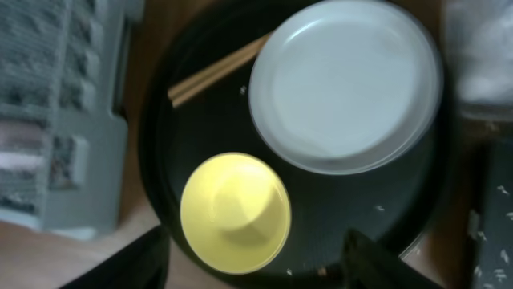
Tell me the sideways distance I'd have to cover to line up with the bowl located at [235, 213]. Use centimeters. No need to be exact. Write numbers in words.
left two centimetres
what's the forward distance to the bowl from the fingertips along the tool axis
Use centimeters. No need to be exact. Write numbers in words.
seventeen centimetres
